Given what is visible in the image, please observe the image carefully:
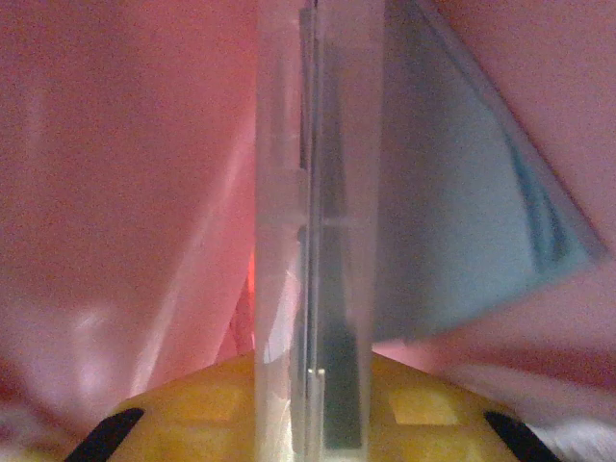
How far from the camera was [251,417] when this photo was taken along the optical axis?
0.204ft

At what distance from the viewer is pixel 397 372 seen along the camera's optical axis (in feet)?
0.25

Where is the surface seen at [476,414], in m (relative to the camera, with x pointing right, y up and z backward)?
(0.029, -0.031, -0.063)

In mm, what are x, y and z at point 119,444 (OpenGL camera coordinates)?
(-28, -31, -55)

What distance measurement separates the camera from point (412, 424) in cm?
6.0

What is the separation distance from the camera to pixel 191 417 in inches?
2.42

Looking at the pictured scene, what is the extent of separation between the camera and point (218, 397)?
6.8 cm

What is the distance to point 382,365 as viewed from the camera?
8.0 cm

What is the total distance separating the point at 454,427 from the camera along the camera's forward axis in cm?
5.9

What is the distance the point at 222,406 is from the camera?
6.5 cm
